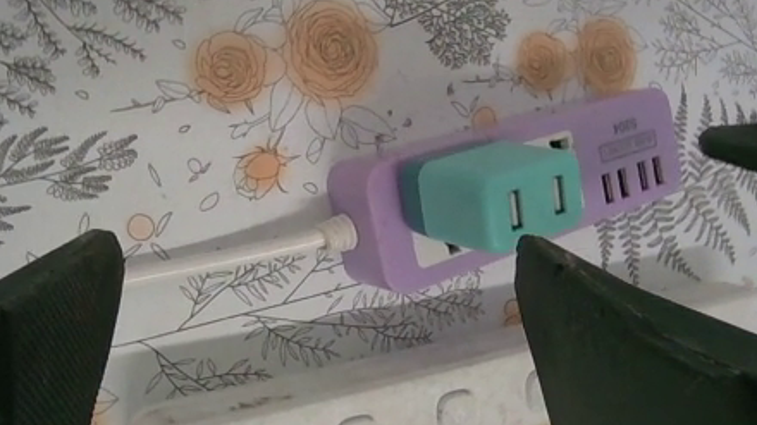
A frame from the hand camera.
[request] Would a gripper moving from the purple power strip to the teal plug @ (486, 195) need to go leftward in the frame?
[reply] yes
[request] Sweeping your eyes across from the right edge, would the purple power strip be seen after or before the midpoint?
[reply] before
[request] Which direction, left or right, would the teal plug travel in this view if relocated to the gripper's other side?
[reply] left
